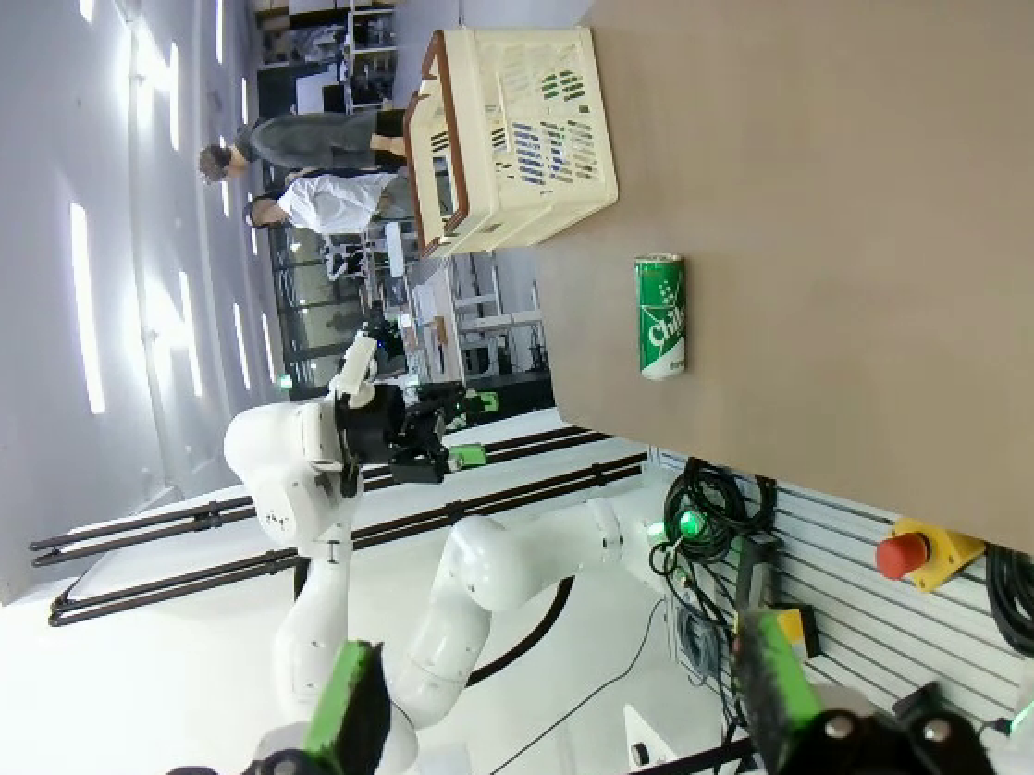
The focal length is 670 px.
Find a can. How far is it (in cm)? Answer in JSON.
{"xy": [659, 315], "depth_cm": 71.0}
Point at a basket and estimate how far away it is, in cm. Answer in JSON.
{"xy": [526, 110], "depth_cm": 73.8}
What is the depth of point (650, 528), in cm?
104.5
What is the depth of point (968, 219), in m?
0.352
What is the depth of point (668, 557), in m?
1.028
